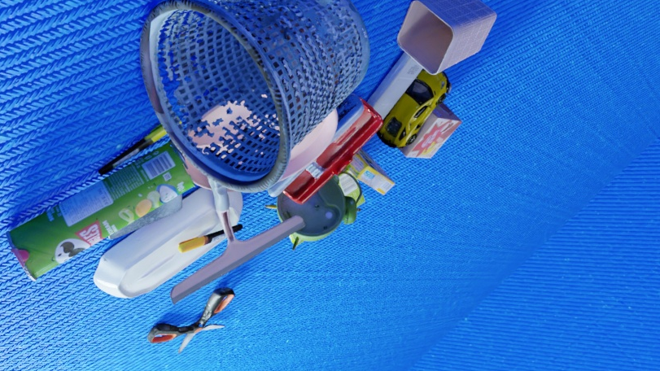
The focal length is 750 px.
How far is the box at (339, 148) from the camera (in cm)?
117.1
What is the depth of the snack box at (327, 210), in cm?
134.5
